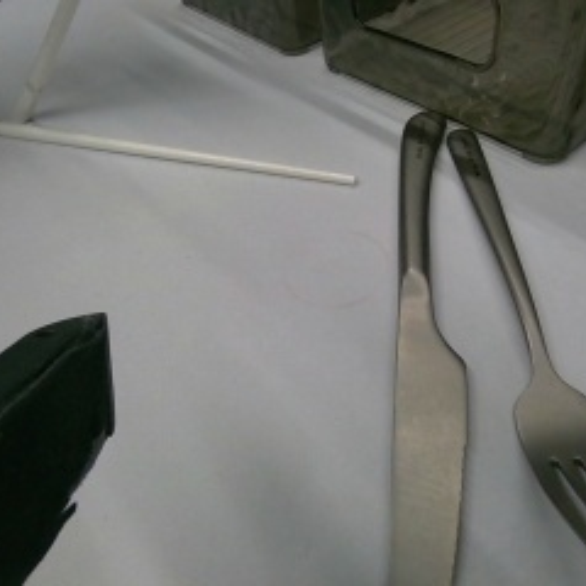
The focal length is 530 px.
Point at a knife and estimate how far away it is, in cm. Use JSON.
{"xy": [428, 445], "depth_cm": 14.5}
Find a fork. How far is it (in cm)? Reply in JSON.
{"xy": [577, 460], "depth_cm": 13.8}
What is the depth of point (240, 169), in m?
0.25
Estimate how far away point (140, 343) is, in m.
0.19
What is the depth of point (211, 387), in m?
0.17
